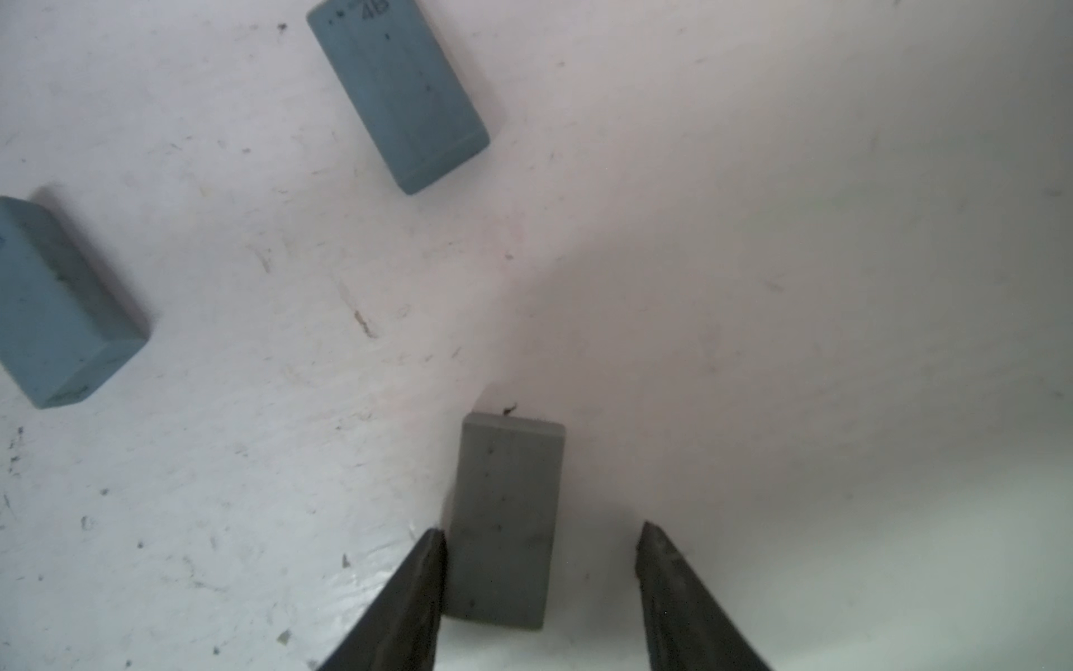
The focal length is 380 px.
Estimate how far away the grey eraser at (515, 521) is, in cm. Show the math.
True size ~ 2.4 cm
Endpoints: (452, 514), (554, 526)
Size in the image = sqrt((554 - 452)**2 + (526 - 514)**2) = 103 px
Distance = focal length * true size / size in the image = 380 * 2.4 / 103 = 8.9 cm
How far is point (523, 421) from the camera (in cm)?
9.5
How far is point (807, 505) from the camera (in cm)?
9.7
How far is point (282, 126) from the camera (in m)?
0.097
